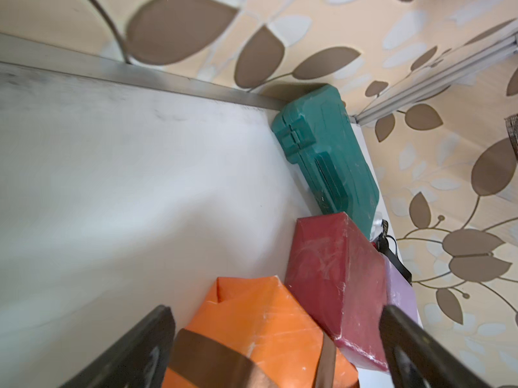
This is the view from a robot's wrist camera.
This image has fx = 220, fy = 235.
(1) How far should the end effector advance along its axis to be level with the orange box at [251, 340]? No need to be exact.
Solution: 14 mm along the approach axis.
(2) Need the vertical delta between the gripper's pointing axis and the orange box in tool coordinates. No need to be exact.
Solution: 40 mm down relative to the gripper axis.
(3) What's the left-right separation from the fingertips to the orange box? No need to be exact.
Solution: From here, 15 mm left.
